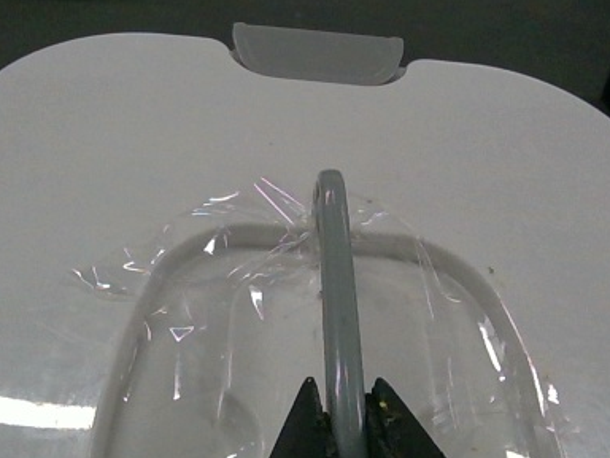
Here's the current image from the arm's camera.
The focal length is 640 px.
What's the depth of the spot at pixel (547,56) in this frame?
76.2 centimeters
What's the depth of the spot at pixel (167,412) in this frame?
13.2 centimeters
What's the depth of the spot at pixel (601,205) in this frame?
19.1 centimeters
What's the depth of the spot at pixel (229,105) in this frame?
20.9 centimeters
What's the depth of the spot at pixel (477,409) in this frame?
13.7 centimeters
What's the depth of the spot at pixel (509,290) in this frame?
16.4 centimeters
